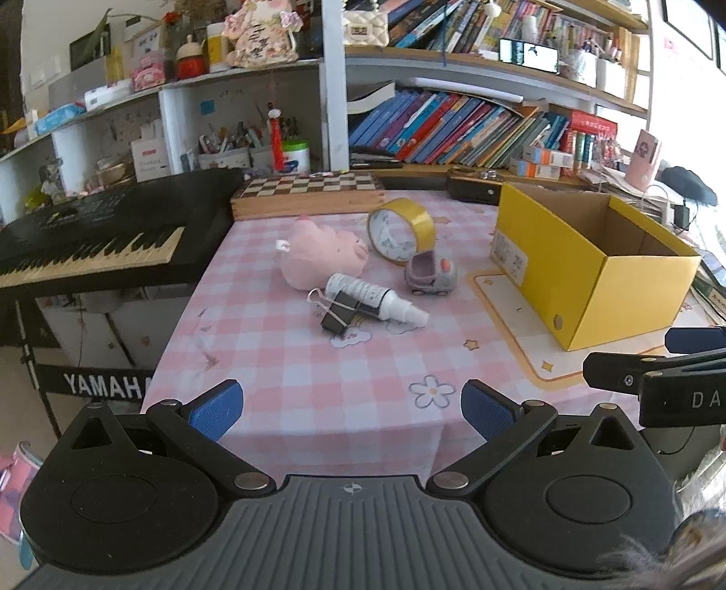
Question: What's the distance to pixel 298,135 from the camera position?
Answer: 86.2 centimeters or so.

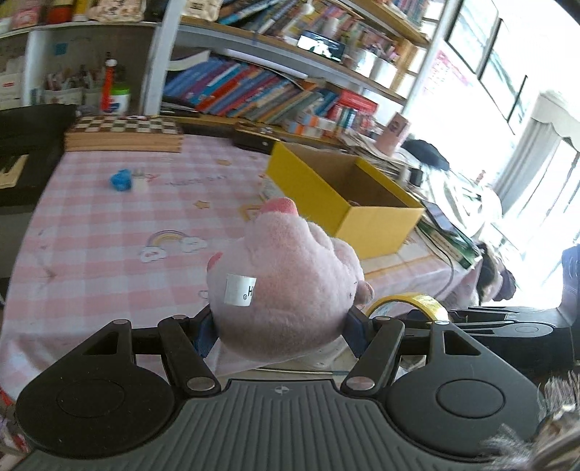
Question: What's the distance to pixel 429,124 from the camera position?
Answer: 150.1 centimeters or so.

